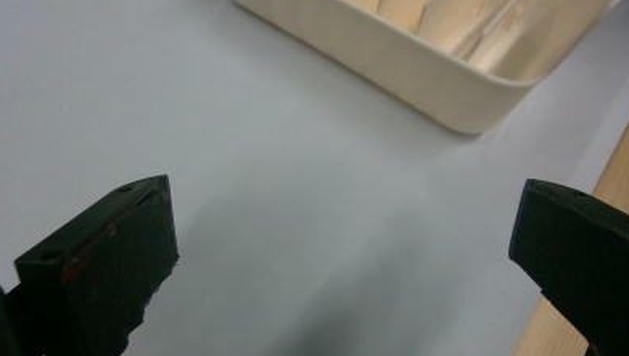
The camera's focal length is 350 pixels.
1. Which has the larger depth value, the point at (266,47) or the point at (417,89)?
The point at (266,47)
2. quick q: the point at (533,2) under 6.1 inches from the cam?
Nope
3. How far is the point at (600,118) from me, looking through this camera?
9.0 inches
4. Judging from the image, how far is the point at (53,252) from the point at (533,2)?
11.7 inches
